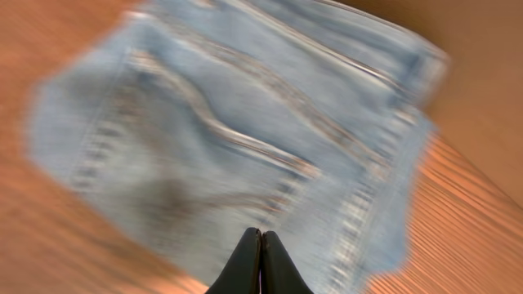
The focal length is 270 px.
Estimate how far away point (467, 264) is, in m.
0.253
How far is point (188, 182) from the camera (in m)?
0.211
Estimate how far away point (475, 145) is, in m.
0.247
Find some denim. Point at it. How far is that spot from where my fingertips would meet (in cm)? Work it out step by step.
Where the fingertips would meet: pixel (259, 241), depth: about 9.5 cm
Denim: pixel (231, 122), depth: about 22.6 cm
Ahead = object depth - fingertip depth = 22.6 - 9.5 = 13.1 cm
Right of the fingertips: about -2.5 cm
Down from the fingertips: about -5.6 cm
Distance = sqrt(ahead^2 + right^2 + down^2) = sqrt(13.1^2 + (-2.5)^2 + (-5.6)^2) = 14.5 cm
